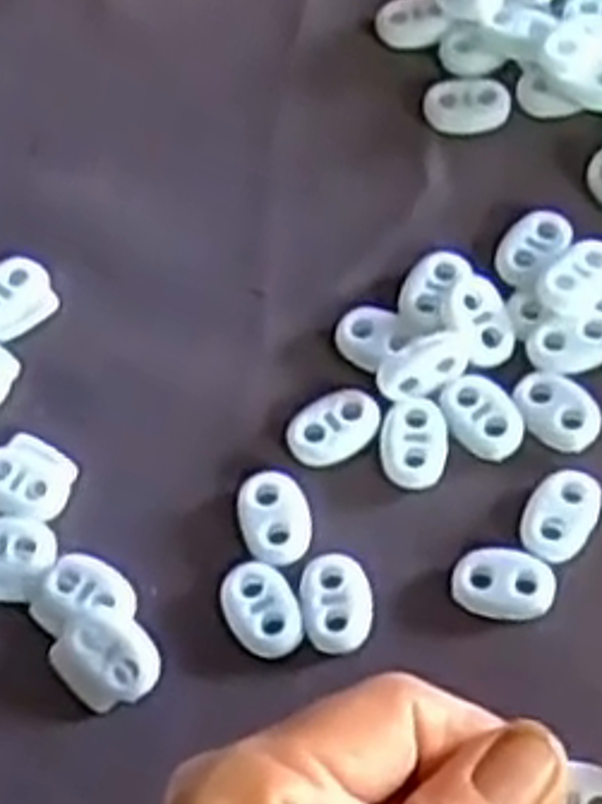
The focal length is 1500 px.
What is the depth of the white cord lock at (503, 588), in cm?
33.2
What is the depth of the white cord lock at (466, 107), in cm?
39.0
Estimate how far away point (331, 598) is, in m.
0.33
